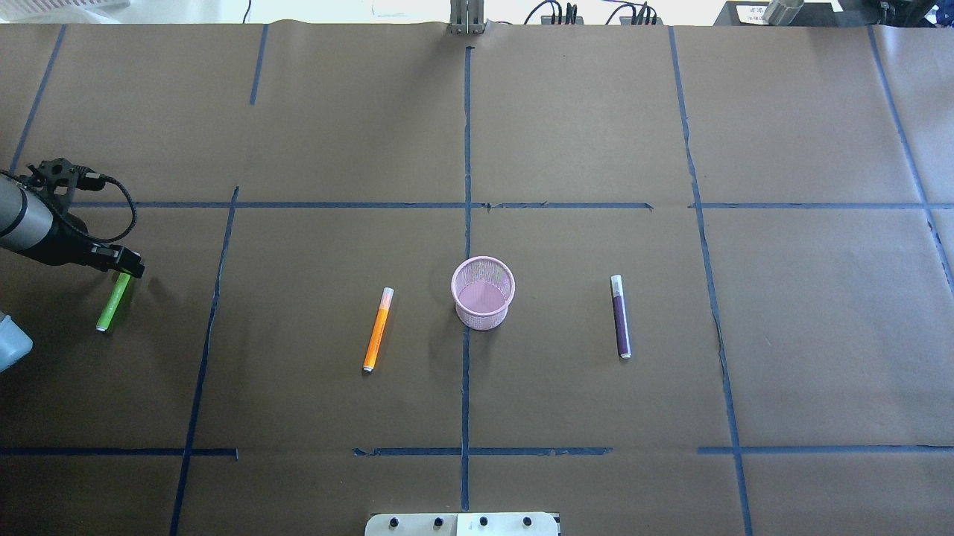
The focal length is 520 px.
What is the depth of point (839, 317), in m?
0.83
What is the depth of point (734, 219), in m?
0.89
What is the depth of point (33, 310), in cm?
82.2
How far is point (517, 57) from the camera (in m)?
1.02
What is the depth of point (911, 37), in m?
1.04
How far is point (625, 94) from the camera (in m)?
0.98
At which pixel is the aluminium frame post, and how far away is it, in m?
(467, 16), 0.989 m
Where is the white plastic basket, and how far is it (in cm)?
(30, 7), 112.9 cm
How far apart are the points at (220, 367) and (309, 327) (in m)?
0.14
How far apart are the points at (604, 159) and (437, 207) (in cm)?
31.3
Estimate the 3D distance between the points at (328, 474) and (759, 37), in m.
1.11
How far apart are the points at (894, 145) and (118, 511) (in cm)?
139.3
